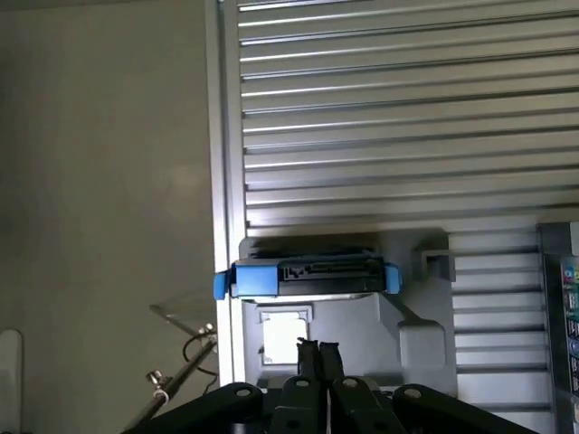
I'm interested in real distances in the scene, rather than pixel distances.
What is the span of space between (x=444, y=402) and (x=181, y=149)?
1292 mm

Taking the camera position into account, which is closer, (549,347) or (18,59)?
(549,347)

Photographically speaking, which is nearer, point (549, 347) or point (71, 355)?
point (549, 347)

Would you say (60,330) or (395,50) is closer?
(395,50)

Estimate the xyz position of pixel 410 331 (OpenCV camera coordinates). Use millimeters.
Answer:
(78, 71, 229)

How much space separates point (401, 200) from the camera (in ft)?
1.228

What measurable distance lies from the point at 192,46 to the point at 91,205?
691mm

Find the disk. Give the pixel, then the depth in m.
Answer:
(312, 276), 0.223 m

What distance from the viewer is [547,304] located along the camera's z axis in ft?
1.114

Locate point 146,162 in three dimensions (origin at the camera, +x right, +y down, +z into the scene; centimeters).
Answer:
(-51.9, -21.5, 129.1)

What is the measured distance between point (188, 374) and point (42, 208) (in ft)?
3.442

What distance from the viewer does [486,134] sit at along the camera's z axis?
0.369 meters

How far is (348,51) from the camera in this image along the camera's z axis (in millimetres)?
382

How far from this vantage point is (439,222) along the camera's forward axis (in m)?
0.369

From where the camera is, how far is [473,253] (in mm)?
365

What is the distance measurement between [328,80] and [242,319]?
272 mm

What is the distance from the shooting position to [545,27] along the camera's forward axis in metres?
0.365

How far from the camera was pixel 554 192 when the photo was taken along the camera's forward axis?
1.182 ft
